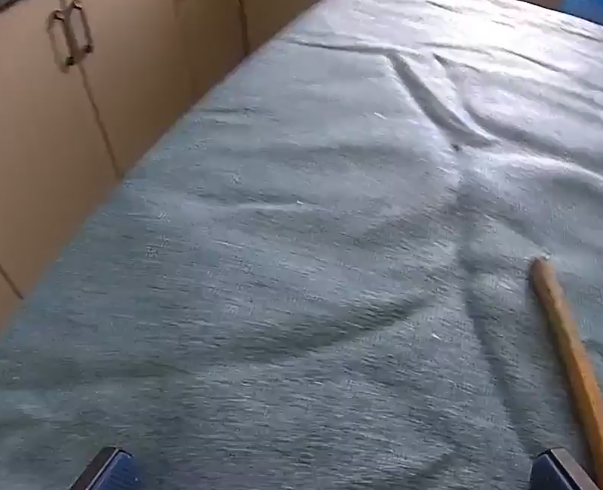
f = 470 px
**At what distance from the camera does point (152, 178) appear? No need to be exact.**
approx. 19 cm

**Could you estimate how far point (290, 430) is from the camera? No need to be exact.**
approx. 11 cm

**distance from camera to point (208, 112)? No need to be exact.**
approx. 23 cm

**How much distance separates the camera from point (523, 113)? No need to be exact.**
approx. 22 cm

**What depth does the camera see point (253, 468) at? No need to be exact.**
approx. 10 cm

